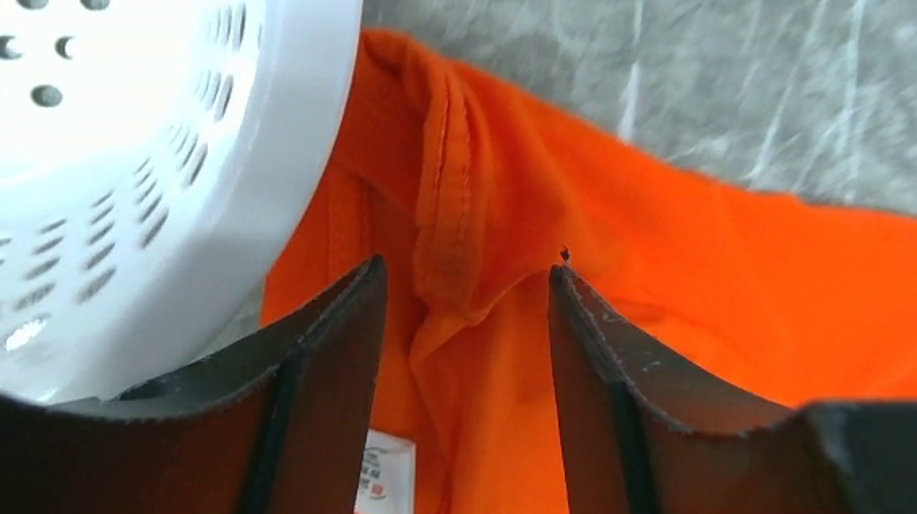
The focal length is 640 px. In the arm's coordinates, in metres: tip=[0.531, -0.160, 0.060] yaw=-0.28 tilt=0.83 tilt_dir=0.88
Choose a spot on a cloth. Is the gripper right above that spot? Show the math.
Cloth: at (463, 180)
Going straight down, the gripper lands at: (448, 265)
Gap right in the image ≈ 0.004 m
Gap up in the image ≈ 0.021 m
Image right, in the arm's axes = (cos(yaw), sin(yaw)) = (cos(-0.28), sin(-0.28)) = (0.961, -0.276)
Image up, in the arm's axes = (-sin(yaw), cos(yaw)) = (0.276, 0.961)
Move = gap right × image right + gap up × image up = 0.004 × (0.961, -0.276) + 0.021 × (0.276, 0.961) = (0.010, 0.019) m
Goal = tip + move = (0.531, -0.160) + (0.010, 0.019) = (0.541, -0.141) m
Distance to move = √(0.010² + 0.019²) = 0.021 m
Lined up (within 0.02 m)? 0.021 ≥ 0.02, so no
